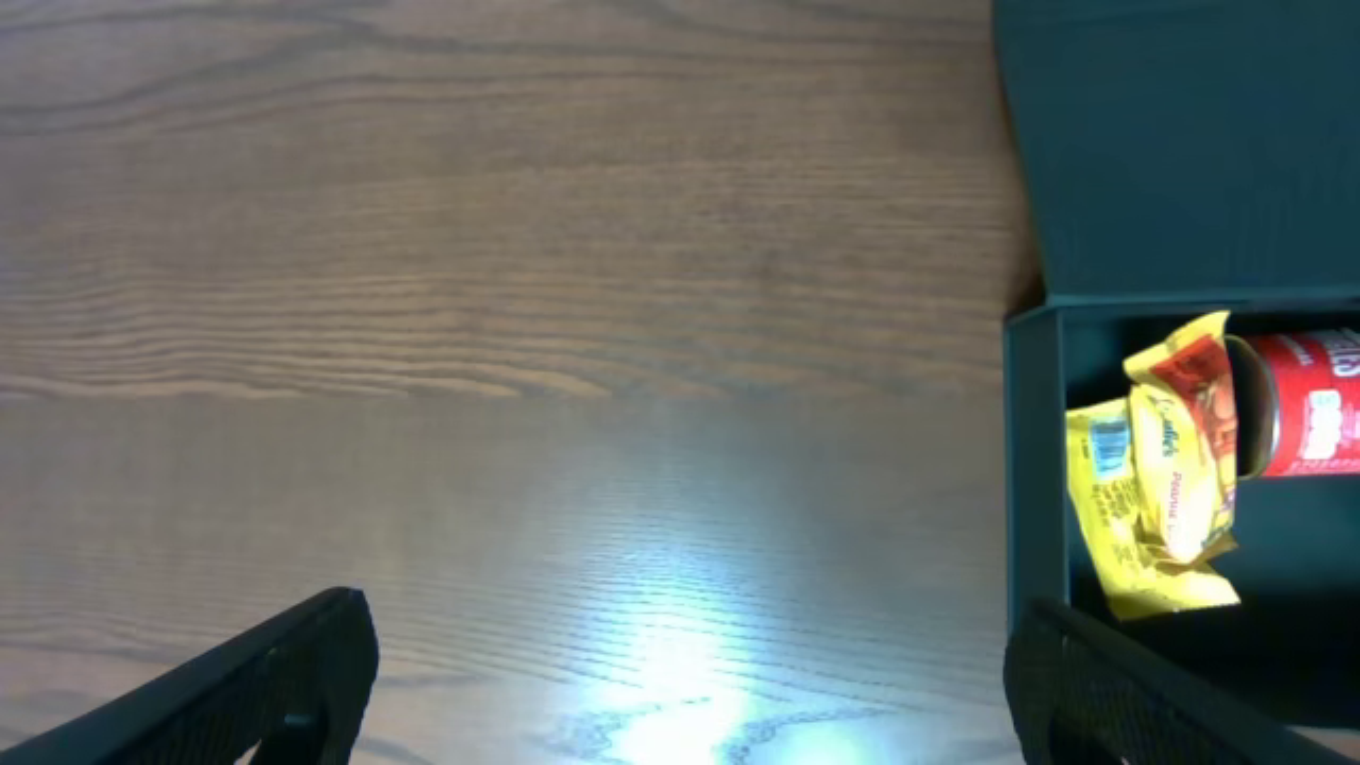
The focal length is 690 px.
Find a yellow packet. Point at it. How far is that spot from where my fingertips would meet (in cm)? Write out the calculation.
Where the fingertips would meet: at (676, 627), depth ≈ 9.5 cm
Yellow packet: at (1182, 406), depth ≈ 30.2 cm
Forward = object depth − fingertip depth = 30.2 − 9.5 = 20.7 cm
Right of the fingertips ≈ 22.1 cm
Down from the fingertips ≈ -2.3 cm
Distance = √(forward² + right² + down²) = √(20.7² + 22.1² + (-2.3)²) = 30.4 cm
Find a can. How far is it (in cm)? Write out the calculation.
Location: (1297, 368)
Edge pixels: (1292, 333), (1299, 474)
Size in pixels = √((1299 − 1292)² + (474 − 333)²) = 141 px
Physical size ≈ 6.2 cm
Depth = focal length × physical size / size in pixels = 690 × 6.2 / 141 = 30.3 cm
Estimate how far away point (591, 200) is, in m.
0.43
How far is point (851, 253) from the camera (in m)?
0.40
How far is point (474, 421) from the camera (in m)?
0.45
